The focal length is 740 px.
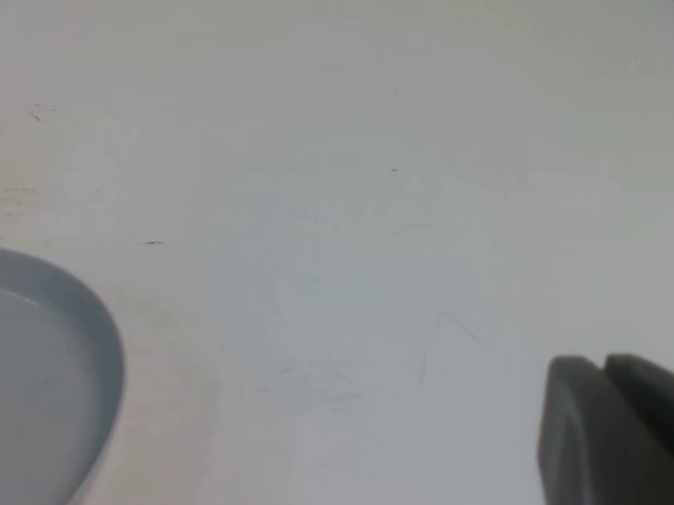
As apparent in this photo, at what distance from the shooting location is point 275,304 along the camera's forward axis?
341 mm

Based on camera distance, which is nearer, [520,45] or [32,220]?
[32,220]

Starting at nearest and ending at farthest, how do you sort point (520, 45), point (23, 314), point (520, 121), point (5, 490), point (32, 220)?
point (5, 490), point (23, 314), point (32, 220), point (520, 121), point (520, 45)

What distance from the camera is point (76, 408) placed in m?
0.29

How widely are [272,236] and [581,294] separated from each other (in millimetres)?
154

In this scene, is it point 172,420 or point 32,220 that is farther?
point 32,220

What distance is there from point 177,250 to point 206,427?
0.364 ft

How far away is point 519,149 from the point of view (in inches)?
17.98

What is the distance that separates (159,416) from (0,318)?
9.2cm

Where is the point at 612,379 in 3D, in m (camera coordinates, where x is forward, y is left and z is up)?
(0.107, -0.039, -0.018)

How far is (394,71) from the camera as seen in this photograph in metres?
0.53

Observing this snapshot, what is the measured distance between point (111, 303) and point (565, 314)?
0.21 meters

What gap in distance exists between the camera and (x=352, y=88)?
1.663 feet

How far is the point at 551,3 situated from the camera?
64.2cm

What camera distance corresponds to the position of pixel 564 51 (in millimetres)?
568

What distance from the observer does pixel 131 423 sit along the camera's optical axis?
0.28 m

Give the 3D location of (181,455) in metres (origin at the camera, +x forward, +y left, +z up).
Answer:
(0.276, 0.058, -0.076)

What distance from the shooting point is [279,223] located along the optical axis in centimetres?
38.8

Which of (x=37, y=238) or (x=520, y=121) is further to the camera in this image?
(x=520, y=121)

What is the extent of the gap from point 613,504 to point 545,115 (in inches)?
17.54

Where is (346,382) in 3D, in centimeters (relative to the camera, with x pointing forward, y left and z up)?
(30.7, -0.4, -5.4)

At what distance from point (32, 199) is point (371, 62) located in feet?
0.85

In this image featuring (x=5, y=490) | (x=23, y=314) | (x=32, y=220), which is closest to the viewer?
(x=5, y=490)
